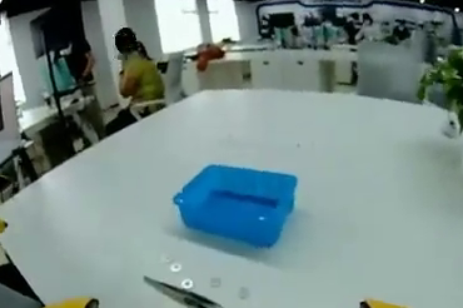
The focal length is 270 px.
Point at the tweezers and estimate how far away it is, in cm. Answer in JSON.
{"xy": [183, 293], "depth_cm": 29.5}
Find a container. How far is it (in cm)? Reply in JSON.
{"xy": [238, 204], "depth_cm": 39.0}
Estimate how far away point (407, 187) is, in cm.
41.1
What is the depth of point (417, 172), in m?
0.445
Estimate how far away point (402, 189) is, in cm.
40.6
